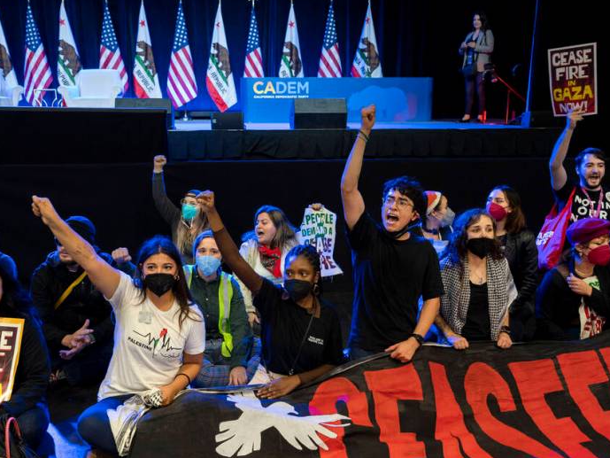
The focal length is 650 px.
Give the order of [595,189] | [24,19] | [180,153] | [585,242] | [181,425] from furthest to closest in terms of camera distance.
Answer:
[24,19] → [180,153] → [595,189] → [585,242] → [181,425]

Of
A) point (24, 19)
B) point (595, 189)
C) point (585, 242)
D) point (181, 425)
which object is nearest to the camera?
point (181, 425)

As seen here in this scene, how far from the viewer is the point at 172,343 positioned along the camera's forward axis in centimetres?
325

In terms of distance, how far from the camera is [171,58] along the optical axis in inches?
480

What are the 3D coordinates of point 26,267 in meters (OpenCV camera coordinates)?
(-2.75, 0.38, 6.30)

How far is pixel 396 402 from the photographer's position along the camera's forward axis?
341cm

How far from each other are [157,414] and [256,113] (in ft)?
24.4

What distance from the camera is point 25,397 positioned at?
123 inches

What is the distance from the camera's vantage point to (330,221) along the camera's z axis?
6.87 m

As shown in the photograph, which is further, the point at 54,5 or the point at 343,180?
the point at 54,5

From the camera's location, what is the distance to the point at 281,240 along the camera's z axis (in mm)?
4957

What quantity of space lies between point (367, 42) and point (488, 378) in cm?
1032

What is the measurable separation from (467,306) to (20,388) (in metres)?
2.52

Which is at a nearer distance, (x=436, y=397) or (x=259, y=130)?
(x=436, y=397)

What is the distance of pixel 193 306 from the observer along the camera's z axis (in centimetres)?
338

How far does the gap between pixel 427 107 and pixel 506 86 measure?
1.31 m

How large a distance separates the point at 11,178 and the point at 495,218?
437 centimetres

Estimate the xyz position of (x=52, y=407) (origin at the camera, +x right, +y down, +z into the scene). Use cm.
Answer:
(-163, 115, 411)

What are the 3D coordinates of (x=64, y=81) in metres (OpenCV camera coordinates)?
(-4.49, -2.76, 11.96)

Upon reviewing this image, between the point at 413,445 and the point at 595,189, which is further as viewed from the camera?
the point at 595,189

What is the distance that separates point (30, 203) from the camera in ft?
20.1

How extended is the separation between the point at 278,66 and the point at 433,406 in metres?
10.8

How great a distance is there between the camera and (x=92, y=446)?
324cm
